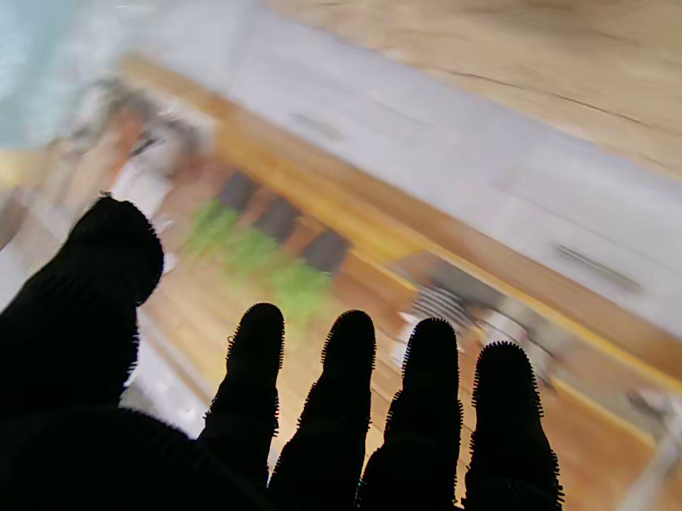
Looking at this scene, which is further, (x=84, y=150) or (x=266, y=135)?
(x=84, y=150)

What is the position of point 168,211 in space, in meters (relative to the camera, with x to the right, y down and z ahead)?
(-0.256, -0.064, 0.558)

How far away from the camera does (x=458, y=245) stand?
42.5 centimetres

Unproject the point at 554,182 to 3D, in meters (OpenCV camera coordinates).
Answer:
(0.210, -0.072, 0.404)

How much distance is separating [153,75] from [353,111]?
35.5cm

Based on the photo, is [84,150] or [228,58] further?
[84,150]

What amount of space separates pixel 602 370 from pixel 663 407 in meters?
0.051

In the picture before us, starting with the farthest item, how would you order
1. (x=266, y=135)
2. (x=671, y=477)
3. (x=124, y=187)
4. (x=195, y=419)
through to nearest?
(x=124, y=187) > (x=266, y=135) > (x=195, y=419) > (x=671, y=477)

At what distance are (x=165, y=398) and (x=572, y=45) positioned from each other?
51.8 centimetres

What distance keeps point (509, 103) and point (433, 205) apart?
0.120 m

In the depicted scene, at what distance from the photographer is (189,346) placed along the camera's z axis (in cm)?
47.2

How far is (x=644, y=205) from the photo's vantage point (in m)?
0.376

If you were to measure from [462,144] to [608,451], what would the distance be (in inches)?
12.64

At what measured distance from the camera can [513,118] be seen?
0.421 metres

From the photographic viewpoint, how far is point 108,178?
0.617m

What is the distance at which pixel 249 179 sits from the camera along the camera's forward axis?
527mm

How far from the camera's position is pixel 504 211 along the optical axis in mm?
417

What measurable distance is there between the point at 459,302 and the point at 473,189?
122 millimetres

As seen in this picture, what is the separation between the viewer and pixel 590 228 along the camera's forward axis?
38.9cm

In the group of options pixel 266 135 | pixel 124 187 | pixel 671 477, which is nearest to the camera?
pixel 671 477

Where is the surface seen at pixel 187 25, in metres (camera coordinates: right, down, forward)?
(-0.236, -0.352, 0.588)

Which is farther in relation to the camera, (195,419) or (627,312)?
(195,419)

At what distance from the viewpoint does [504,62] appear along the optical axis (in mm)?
337
